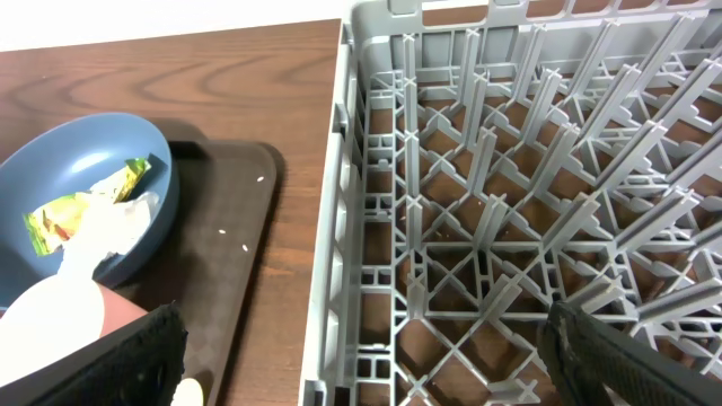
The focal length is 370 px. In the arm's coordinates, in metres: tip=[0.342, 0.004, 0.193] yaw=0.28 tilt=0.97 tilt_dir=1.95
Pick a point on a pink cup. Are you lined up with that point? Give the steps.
Pink cup: pixel (62, 321)
Spot straight below the gripper: (398, 388)
Error right in the picture: about -0.201 m
Error up in the picture: about 0.032 m
Picture right, in the arm's axes = (cos(yaw), sin(yaw)) = (cos(0.28), sin(0.28)) = (0.961, 0.276)
Picture up, in the arm's axes = (-sin(yaw), cos(yaw)) = (-0.276, 0.961)
Move = error right * picture right + error up * picture up = -0.201 * (0.961, 0.276) + 0.032 * (-0.276, 0.961) = (-0.202, -0.025) m
Target = tip + move = (0.342, 0.004) + (-0.202, -0.025) = (0.140, -0.021) m
Length of the move = sqrt((-0.202)^2 + (-0.025)^2) = 0.204 m
Lined up (within 0.02 m)? 0.204 >= 0.02, so no
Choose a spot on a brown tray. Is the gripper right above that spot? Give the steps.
Brown tray: pixel (244, 214)
Spot straight below the gripper: (398, 388)
Error right in the picture: about -0.141 m
Error up in the picture: about 0.151 m
Picture right, in the arm's axes = (cos(yaw), sin(yaw)) = (cos(0.28), sin(0.28)) = (0.961, 0.276)
Picture up, in the arm's axes = (-sin(yaw), cos(yaw)) = (-0.276, 0.961)
Move = error right * picture right + error up * picture up = -0.141 * (0.961, 0.276) + 0.151 * (-0.276, 0.961) = (-0.177, 0.106) m
Target = tip + move = (0.342, 0.004) + (-0.177, 0.106) = (0.165, 0.110) m
Length of the move = sqrt((-0.177)^2 + 0.106^2) = 0.206 m
Lined up (within 0.02 m)? 0.206 >= 0.02, so no
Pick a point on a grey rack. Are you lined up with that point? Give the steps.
Grey rack: pixel (474, 169)
Spot straight below the gripper: (398, 388)
Error right in the picture: about 0.070 m
Error up in the picture: about 0.153 m
Picture right, in the arm's axes = (cos(yaw), sin(yaw)) = (cos(0.28), sin(0.28)) = (0.961, 0.276)
Picture up, in the arm's axes = (-sin(yaw), cos(yaw)) = (-0.276, 0.961)
Move = error right * picture right + error up * picture up = 0.070 * (0.961, 0.276) + 0.153 * (-0.276, 0.961) = (0.025, 0.166) m
Target = tip + move = (0.342, 0.004) + (0.025, 0.166) = (0.367, 0.170) m
Length of the move = sqrt(0.025^2 + 0.166^2) = 0.168 m
Lined up (within 0.02 m)? 0.168 >= 0.02, so no
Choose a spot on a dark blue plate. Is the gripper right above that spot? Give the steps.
Dark blue plate: pixel (46, 169)
Spot straight below the gripper: (398, 388)
Error right in the picture: about -0.354 m
Error up in the picture: about 0.204 m
Picture right, in the arm's axes = (cos(yaw), sin(yaw)) = (cos(0.28), sin(0.28)) = (0.961, 0.276)
Picture up, in the arm's axes = (-sin(yaw), cos(yaw)) = (-0.276, 0.961)
Move = error right * picture right + error up * picture up = -0.354 * (0.961, 0.276) + 0.204 * (-0.276, 0.961) = (-0.396, 0.098) m
Target = tip + move = (0.342, 0.004) + (-0.396, 0.098) = (-0.054, 0.102) m
Length of the move = sqrt((-0.396)^2 + 0.098^2) = 0.408 m
Lined up (within 0.02 m)? 0.408 >= 0.02, so no
